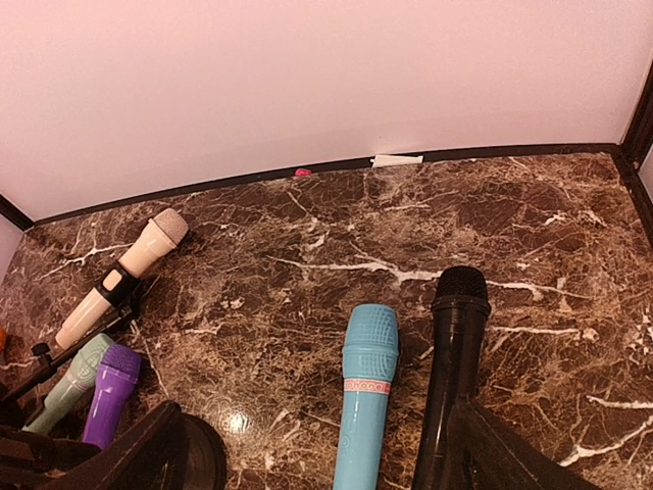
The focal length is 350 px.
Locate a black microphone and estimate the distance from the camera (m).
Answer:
(454, 368), 0.231 m

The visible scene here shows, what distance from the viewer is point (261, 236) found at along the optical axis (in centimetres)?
39.7

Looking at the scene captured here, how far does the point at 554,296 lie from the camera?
10.43 inches

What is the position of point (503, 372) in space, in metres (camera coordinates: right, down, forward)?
(0.155, 0.104, 0.249)

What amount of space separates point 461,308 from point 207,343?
249mm

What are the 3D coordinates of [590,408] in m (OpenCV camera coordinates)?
(0.226, 0.134, 0.205)

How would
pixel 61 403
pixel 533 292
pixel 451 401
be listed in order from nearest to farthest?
pixel 451 401
pixel 533 292
pixel 61 403

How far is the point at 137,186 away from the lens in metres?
0.531

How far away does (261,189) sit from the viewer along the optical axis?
0.438 metres

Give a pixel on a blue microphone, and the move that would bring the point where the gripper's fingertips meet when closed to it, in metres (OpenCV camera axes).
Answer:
[365,398], offset (0.036, 0.060, 0.146)

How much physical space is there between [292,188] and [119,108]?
0.262m

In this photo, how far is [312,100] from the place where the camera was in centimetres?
37.6

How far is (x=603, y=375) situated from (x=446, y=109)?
31.9 centimetres

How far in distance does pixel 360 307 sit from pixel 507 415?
0.154 metres

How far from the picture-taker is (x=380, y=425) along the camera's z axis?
23.3cm

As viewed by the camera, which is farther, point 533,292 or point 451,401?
point 533,292

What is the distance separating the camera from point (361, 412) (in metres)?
0.235

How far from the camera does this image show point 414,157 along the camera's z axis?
418 millimetres
